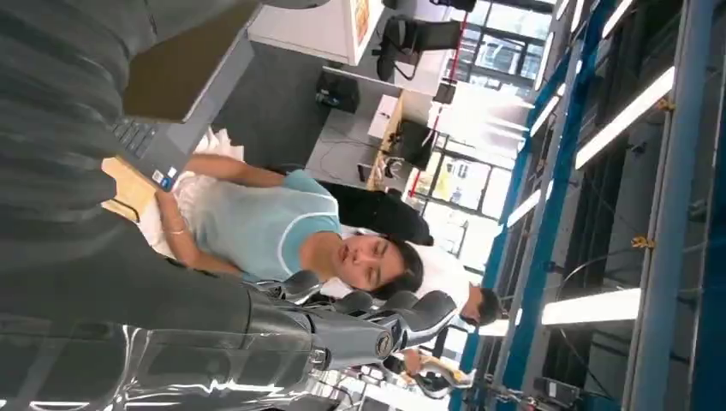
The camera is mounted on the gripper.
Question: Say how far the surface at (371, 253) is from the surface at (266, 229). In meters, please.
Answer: 0.287

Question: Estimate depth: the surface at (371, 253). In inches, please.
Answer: 35.1

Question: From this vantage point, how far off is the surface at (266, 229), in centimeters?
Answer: 96.9

